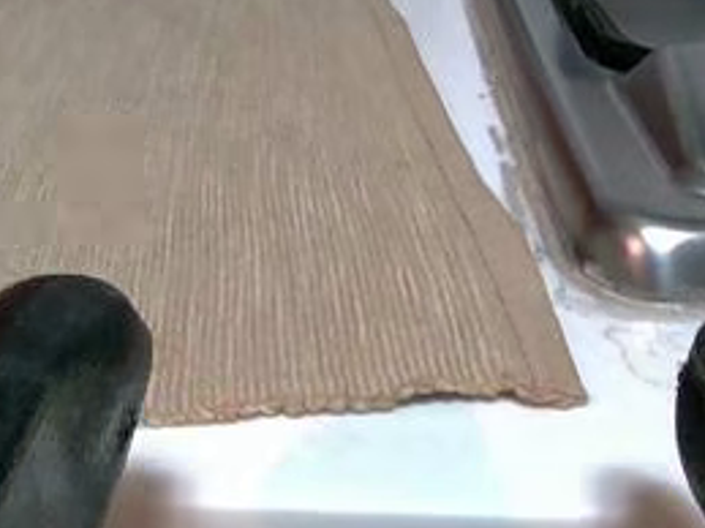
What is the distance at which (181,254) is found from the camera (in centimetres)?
18.4

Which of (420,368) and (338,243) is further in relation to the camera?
(338,243)

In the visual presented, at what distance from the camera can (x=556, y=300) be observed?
0.573ft

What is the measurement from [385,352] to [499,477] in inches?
1.09

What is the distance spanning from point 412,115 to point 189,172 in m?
0.055

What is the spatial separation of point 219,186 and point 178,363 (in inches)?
2.32

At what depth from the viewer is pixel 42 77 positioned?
0.258m

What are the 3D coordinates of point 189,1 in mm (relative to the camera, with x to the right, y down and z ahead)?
(-48, -77, 320)

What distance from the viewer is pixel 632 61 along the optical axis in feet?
0.795

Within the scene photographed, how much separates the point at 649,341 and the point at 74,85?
0.494ft

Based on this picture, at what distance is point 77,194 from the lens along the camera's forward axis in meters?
0.203

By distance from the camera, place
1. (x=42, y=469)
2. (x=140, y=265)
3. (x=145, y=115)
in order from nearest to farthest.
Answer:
1. (x=42, y=469)
2. (x=140, y=265)
3. (x=145, y=115)

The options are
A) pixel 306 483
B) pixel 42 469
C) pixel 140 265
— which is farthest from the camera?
pixel 140 265

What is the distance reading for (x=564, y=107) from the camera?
0.734 ft

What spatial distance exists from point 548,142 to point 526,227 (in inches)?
1.15

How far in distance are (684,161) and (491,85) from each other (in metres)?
0.084

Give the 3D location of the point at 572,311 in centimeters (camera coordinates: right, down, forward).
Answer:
(3.4, 0.7, 17.2)

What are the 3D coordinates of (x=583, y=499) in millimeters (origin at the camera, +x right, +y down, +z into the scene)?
(28, 29, 137)

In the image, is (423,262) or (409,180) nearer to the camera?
(423,262)

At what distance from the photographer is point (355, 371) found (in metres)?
0.154

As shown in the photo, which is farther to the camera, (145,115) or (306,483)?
(145,115)

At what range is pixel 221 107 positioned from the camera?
0.800 ft

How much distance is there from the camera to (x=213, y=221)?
19.4 cm
